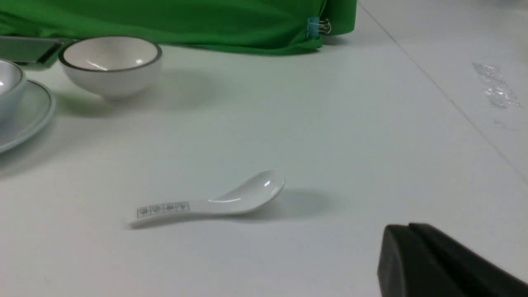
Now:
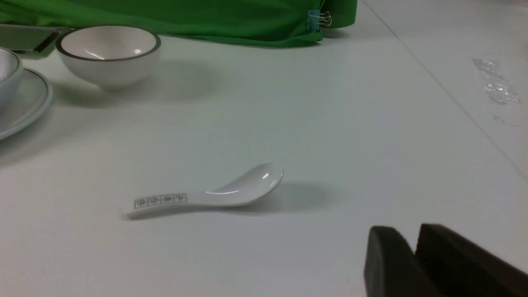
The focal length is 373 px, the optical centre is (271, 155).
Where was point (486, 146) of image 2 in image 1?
[488, 150]
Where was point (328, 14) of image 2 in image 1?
[327, 21]
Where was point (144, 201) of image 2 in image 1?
[147, 210]
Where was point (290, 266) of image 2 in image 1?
[293, 273]
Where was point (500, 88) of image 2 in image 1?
[500, 92]
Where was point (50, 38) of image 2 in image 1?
[52, 49]
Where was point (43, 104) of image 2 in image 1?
[47, 115]
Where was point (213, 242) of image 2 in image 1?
[216, 251]
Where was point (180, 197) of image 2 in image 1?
[182, 206]
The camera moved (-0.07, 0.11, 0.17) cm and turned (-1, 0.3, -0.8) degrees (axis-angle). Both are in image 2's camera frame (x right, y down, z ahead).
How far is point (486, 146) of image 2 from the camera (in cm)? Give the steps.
In image 1: (488, 150)
Lens distortion: small
Corrected for the turn = (488, 150) rotated by (1, -0.3, 0.8) degrees = (486, 147)
Shift in y = 147 - 146 = 1 px, too small to triangulate
Depth ~ 44.2 cm
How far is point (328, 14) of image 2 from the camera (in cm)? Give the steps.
In image 1: (327, 21)
Lens distortion: small
Corrected for the turn = (327, 21) rotated by (1, -0.3, 0.8) degrees = (327, 15)
Shift in x = 327 - 328 = -1 px, too small to triangulate
Depth ~ 64.7 cm
